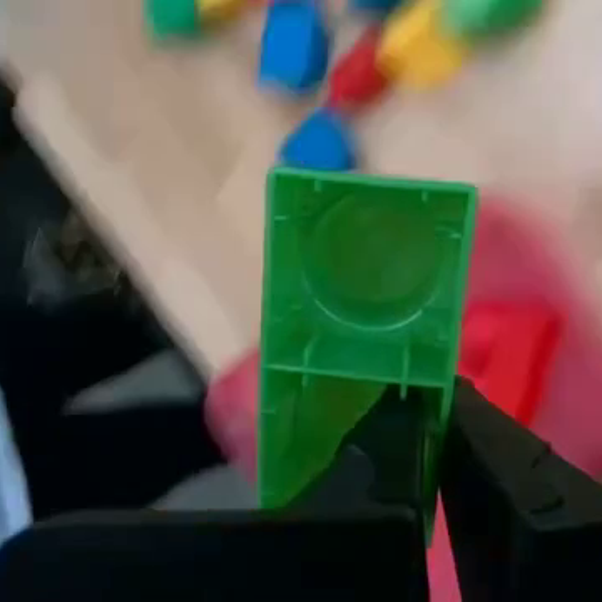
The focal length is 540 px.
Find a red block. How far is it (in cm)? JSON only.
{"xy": [357, 82], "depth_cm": 26.5}
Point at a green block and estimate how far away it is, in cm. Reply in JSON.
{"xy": [368, 234], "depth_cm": 9.1}
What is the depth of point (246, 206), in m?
0.329
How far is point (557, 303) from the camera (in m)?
0.257
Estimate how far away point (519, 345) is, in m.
0.239
